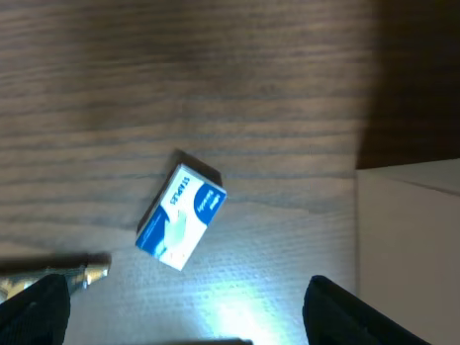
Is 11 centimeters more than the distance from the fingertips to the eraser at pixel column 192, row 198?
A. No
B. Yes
B
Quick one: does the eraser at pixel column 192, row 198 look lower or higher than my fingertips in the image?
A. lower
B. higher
B
